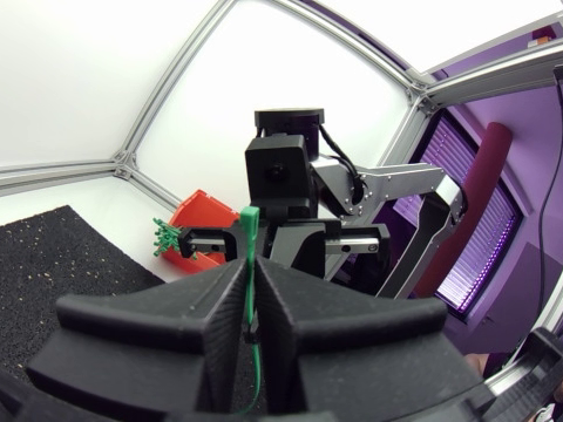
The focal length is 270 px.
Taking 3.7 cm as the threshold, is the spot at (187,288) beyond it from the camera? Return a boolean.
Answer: true
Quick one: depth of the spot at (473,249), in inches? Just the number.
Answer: 113.3
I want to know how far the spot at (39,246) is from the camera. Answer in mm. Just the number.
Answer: 262
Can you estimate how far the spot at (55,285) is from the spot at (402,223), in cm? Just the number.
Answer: 210.6
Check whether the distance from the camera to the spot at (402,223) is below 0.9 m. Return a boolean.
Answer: false
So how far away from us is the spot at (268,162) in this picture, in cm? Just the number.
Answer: 18.9
